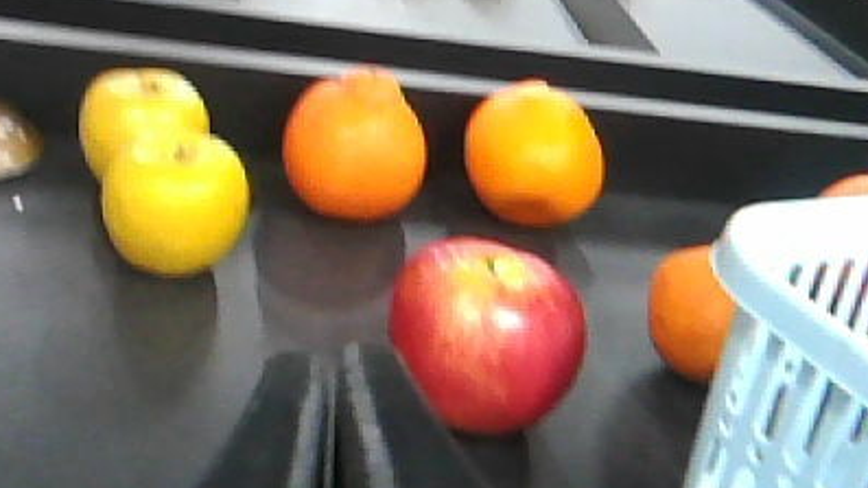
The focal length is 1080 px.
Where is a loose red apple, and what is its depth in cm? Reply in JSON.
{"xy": [488, 335], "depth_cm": 55.4}
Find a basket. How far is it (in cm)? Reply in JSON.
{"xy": [818, 484], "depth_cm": 44.7}
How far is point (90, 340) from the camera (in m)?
0.605
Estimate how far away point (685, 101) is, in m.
0.999
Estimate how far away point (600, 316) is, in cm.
71.7
